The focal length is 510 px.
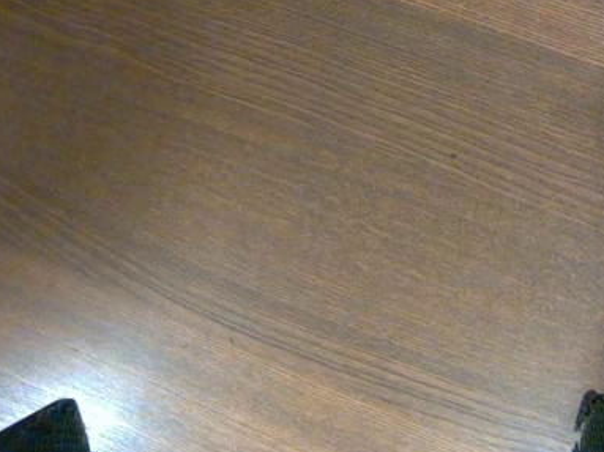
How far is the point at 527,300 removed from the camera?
0.348 meters

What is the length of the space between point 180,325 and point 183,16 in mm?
238

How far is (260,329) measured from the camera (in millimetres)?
390

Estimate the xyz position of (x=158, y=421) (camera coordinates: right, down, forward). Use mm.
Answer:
(-113, 155, 408)

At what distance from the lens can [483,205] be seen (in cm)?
35.5

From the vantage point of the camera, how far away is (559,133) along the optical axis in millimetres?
344

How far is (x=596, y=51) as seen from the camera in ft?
1.113

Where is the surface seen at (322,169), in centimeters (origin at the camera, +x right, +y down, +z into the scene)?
(1.6, -4.2, 38.0)

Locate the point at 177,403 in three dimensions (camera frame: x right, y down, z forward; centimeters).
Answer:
(-9.7, 14.0, 40.4)

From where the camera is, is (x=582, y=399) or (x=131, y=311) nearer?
(x=582, y=399)

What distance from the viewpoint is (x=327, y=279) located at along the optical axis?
0.379 m

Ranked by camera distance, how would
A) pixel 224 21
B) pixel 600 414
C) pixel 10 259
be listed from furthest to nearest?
pixel 10 259
pixel 224 21
pixel 600 414

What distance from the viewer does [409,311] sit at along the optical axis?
36.6cm

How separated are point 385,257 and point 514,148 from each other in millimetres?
119

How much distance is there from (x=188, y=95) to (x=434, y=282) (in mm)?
233

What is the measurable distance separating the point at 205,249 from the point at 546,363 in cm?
26.3

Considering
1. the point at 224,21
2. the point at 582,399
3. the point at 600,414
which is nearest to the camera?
the point at 600,414

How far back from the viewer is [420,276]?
364 millimetres

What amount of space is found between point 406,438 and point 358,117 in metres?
0.239

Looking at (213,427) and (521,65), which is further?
(213,427)

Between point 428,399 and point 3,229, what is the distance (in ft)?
1.198

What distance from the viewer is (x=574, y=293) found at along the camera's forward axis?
34.1 centimetres
